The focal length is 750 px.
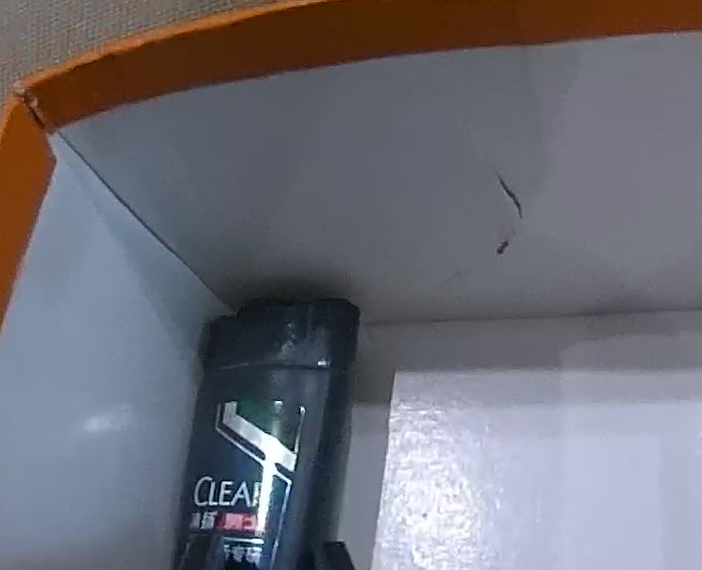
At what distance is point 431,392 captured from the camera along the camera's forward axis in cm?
20.8

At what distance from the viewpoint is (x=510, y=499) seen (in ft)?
0.616

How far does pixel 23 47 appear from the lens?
27.2 cm

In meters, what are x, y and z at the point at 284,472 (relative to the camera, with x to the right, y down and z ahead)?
(-0.016, 0.044, 0.175)

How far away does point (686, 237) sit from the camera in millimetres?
171

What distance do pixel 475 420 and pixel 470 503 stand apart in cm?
2.3

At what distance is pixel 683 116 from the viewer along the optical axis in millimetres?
141

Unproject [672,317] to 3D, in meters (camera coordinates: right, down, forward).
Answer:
(0.089, 0.007, 0.196)

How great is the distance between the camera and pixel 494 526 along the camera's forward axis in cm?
18.5

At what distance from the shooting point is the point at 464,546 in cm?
18.5

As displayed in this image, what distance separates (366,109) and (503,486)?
10.2 cm

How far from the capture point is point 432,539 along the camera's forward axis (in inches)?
7.42

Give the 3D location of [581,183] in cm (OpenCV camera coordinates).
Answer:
(5.1, -2.3, 16.2)

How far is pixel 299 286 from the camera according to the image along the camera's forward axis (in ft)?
0.683

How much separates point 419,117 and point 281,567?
10.3 centimetres
